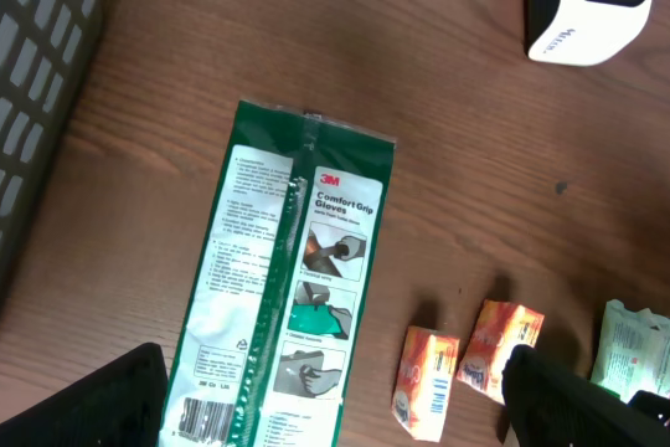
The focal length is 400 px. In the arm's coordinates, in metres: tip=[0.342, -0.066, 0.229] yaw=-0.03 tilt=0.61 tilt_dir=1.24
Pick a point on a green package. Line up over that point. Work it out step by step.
Green package: at (263, 355)
Where the gripper would land: (271, 303)
Gap right in the picture ≈ -0.005 m
Gap up in the picture ≈ -0.040 m
Picture right, in the arm's axes = (cos(yaw), sin(yaw)) = (cos(-0.03), sin(-0.03)) = (1.000, -0.030)
Picture up, in the arm's axes = (-sin(yaw), cos(yaw)) = (0.030, 1.000)
Move = gap right × picture right + gap up × picture up = -0.005 × (1.000, -0.030) + (-0.040) × (0.030, 1.000) = (-0.006, -0.040) m
Target = tip + move = (0.342, -0.066) + (-0.006, -0.040) = (0.336, -0.106) m
Distance to move = √((-0.006)² + (-0.040)²) = 0.040 m
Lined up before moving (within 0.02 m)? 0.040 ≥ 0.02, so no
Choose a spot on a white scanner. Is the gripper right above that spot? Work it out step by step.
White scanner: at (581, 30)
Where the gripper would land: (271, 303)
Gap right in the picture ≈ 0.263 m
Gap up in the picture ≈ 0.238 m
Picture right, in the arm's axes = (cos(yaw), sin(yaw)) = (cos(-0.03), sin(-0.03)) = (1.000, -0.030)
Picture up, in the arm's axes = (-sin(yaw), cos(yaw)) = (0.030, 1.000)
Move = gap right × picture right + gap up × picture up = 0.263 × (1.000, -0.030) + 0.238 × (0.030, 1.000) = (0.270, 0.230) m
Target = tip + move = (0.342, -0.066) + (0.270, 0.230) = (0.612, 0.164) m
Distance to move = √(0.270² + 0.230²) = 0.355 m
Lined up (within 0.02 m)? 0.355 ≥ 0.02, so no
